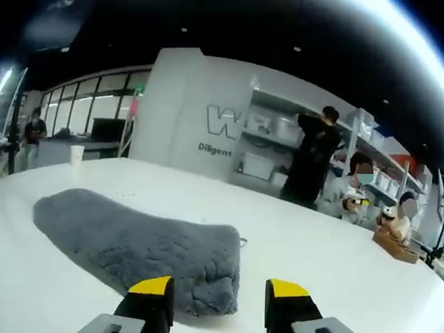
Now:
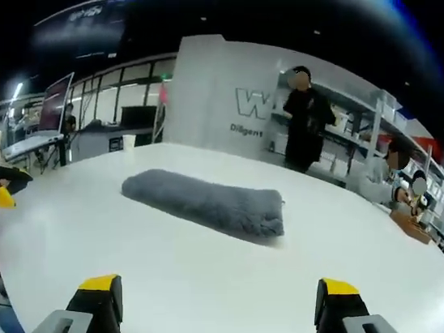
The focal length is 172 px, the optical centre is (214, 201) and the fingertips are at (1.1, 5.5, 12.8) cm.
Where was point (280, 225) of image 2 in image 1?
[227, 297]
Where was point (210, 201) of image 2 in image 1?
[119, 244]
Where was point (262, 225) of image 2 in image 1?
[194, 297]
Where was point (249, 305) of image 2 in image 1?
out of view
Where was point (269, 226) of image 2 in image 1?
[207, 300]
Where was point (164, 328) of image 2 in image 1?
out of view
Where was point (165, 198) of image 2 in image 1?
[66, 233]
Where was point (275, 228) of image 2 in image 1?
[219, 305]
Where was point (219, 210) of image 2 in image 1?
[124, 262]
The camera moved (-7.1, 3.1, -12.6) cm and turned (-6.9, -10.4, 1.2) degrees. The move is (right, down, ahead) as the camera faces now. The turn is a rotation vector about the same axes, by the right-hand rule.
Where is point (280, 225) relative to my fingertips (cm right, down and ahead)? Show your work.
Match in image 1: (227, 297)
Lens distortion: too large to triangulate
Depth by eye ≈ 29.8 cm
Right of the camera ≈ 12.1 cm
Down from the camera ≈ 4.3 cm
Offset = (right, down, depth) - fingertips = (12.1, 4.3, 29.8) - (1.1, 5.5, 12.8) = (11.0, -1.2, 17.0) cm
Would the fingertips close on that exact spot? no
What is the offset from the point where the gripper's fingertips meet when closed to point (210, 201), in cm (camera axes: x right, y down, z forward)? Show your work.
Match in image 1: (119, 244)
Lens distortion: too large to triangulate
Depth by eye ≈ 34.2 cm
Right of the camera = (x - centre x) * depth / focal length = (210 - 214) * 34.2 / 172 = -0.8 cm
Down from the camera = (y - centre y) * depth / focal length = (201 - 201) * 34.2 / 172 = 0.0 cm
Offset = (right, down, depth) - fingertips = (-0.8, 0.0, 34.2) - (1.1, 5.5, 12.8) = (-1.9, -5.5, 21.4) cm
Would the fingertips close on that exact spot? no
